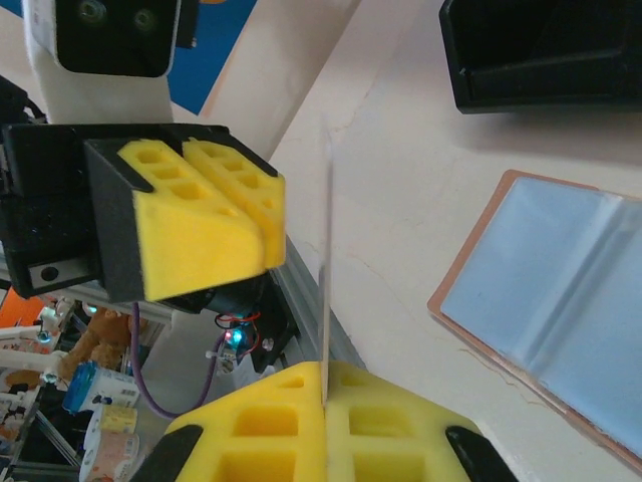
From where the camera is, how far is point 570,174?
22.1 cm

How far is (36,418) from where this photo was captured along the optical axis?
307.2cm

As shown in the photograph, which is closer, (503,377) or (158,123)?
(158,123)

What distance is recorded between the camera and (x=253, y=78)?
0.668 m

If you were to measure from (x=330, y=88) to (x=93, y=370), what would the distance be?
0.645 meters

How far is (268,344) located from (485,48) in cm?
31.8

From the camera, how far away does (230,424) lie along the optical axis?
6.5 centimetres

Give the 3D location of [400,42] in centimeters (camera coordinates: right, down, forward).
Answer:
(9.4, -22.7, 44.9)

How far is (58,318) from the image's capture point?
44.86 inches

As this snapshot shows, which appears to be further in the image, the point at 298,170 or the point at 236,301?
the point at 298,170

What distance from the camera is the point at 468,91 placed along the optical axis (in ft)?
0.844

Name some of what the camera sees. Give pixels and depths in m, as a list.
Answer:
- card holder (562, 302): 0.192 m

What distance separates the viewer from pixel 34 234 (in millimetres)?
141

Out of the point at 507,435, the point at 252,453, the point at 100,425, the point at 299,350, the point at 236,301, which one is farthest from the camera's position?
the point at 100,425

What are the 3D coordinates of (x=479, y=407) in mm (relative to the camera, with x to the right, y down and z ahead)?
(87, 90, 212)

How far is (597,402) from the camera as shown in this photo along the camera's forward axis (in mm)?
164

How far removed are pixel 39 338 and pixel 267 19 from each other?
3.556ft

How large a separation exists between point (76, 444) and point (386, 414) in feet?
12.606
